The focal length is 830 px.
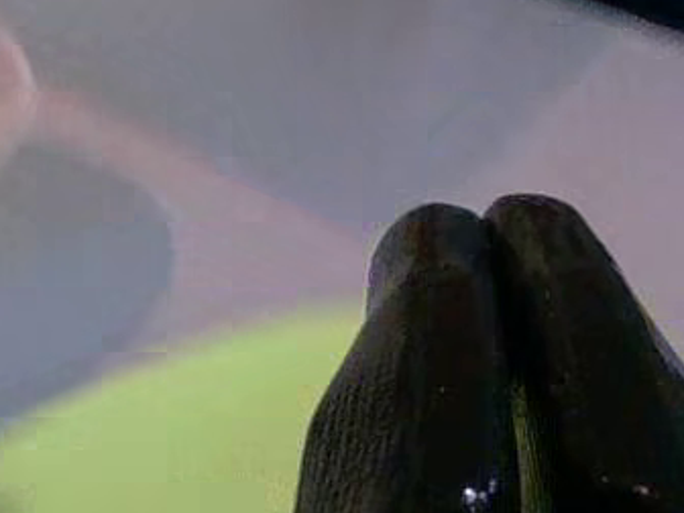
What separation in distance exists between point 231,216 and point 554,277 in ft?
0.86

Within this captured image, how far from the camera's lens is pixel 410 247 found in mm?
87

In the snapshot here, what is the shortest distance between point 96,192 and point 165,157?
38 millimetres

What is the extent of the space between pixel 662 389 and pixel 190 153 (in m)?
0.32

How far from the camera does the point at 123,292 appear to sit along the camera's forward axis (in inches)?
11.40

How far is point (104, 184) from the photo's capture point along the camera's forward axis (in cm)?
33.5

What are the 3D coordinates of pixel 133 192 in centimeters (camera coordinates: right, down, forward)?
(-8.2, -2.6, 33.5)

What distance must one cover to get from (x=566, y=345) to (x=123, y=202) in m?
0.28

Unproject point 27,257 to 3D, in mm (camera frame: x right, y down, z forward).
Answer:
(-107, 0, 294)

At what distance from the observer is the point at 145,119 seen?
1.245ft

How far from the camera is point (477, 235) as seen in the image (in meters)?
0.09

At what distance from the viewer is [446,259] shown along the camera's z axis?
0.08m

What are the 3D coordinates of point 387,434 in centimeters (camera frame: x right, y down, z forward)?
(0.4, 1.3, 6.4)

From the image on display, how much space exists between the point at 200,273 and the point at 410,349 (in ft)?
0.79

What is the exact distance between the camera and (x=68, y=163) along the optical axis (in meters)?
0.34

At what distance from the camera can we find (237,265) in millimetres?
308

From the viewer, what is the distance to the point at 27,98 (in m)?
0.25
